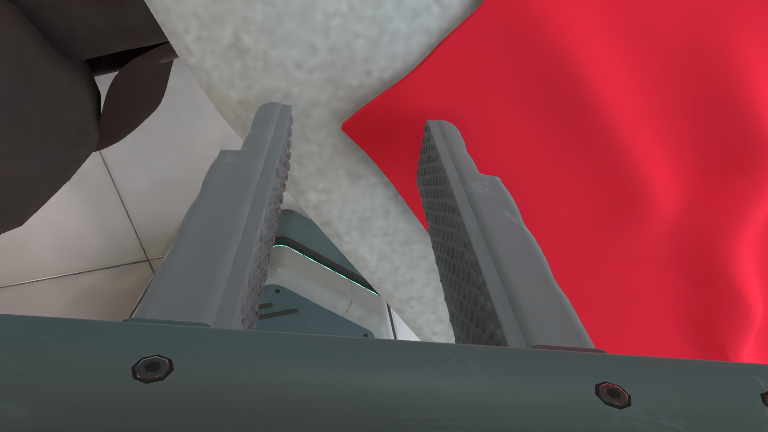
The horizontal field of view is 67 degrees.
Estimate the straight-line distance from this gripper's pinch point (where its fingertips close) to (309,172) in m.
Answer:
0.040

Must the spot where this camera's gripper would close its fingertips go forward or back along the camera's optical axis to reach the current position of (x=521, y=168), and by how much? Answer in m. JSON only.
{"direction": "forward", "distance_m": 0.033}

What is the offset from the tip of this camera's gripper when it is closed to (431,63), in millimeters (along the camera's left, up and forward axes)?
(-27, 31, 9)

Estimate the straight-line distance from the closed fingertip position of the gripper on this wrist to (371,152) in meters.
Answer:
0.025

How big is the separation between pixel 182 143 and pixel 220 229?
3.621ft

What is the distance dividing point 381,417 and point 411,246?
0.630 feet

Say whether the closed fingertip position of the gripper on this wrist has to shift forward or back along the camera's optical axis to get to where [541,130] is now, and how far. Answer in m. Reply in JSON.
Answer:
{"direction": "forward", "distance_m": 0.025}

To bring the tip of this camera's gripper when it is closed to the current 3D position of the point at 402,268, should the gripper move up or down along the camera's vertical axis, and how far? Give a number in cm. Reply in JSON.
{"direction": "down", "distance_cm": 4.9}

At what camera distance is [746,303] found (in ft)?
0.846

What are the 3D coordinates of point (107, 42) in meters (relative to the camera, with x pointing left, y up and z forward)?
(0.301, 0.189, 0.634)

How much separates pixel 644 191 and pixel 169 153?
1072 mm

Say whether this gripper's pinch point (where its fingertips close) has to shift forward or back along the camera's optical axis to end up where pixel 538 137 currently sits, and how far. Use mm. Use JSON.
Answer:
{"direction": "forward", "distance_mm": 27}

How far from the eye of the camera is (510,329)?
105 mm

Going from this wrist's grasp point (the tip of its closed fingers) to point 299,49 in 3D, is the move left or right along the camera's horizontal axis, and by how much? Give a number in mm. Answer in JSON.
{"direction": "left", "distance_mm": 22}

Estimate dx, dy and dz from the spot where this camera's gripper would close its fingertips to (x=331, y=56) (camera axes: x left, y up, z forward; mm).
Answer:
(10, 34, 11)

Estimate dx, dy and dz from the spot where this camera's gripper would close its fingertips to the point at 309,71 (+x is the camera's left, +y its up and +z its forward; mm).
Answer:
(18, 29, 14)

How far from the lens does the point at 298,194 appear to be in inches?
9.69

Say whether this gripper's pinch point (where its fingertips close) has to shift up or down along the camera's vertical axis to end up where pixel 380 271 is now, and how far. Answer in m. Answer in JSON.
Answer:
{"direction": "down", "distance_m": 0.051}

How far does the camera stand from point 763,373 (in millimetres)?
85

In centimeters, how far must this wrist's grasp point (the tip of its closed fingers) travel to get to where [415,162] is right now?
3.6
